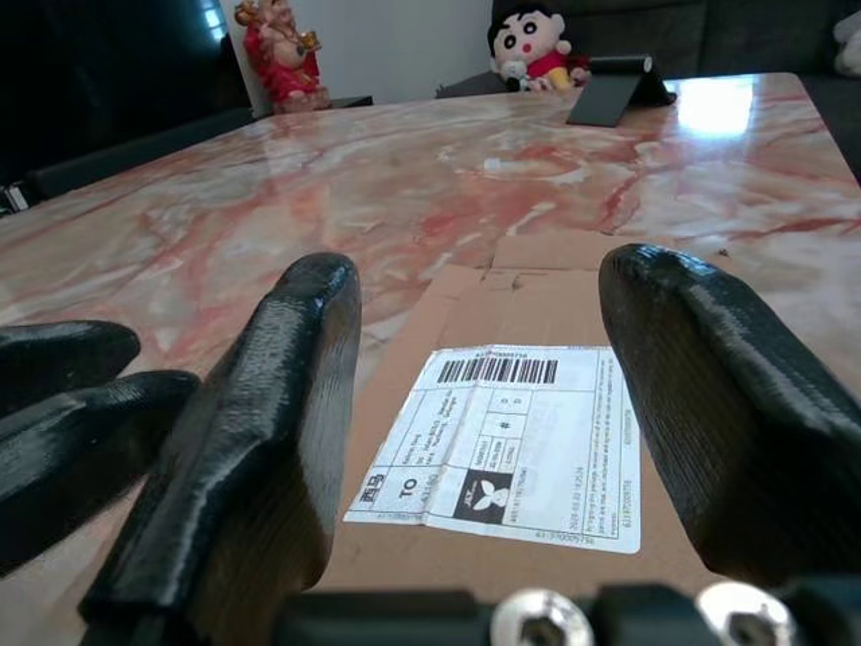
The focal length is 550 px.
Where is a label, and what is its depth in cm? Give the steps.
Pixel: (513, 443)
Opposite edges: (395, 425), (639, 453)
Apparent size = sqrt((639 - 395)^2 + (453 - 425)^2) = 246 px
Physical size: about 9.7 cm
Distance = focal length * physical size / apparent size = 550 * 9.7 / 246 = 21.7 cm
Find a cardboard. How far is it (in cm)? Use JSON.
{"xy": [533, 296], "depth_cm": 30.7}
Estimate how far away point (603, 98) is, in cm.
62.3
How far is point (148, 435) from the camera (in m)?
0.124
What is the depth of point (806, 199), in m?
0.369
